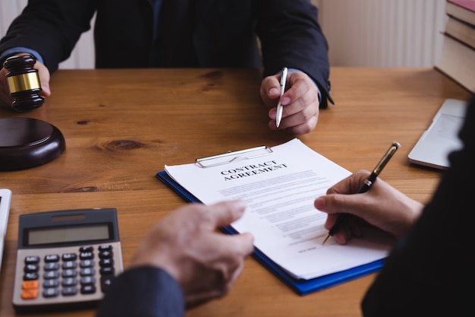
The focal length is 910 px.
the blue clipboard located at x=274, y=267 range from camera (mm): 1069
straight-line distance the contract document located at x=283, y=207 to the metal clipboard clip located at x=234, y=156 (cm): 20
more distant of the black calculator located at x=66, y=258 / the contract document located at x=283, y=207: contract document
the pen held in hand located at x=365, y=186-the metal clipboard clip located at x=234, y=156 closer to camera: pen held in hand
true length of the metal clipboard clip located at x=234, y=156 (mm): 117
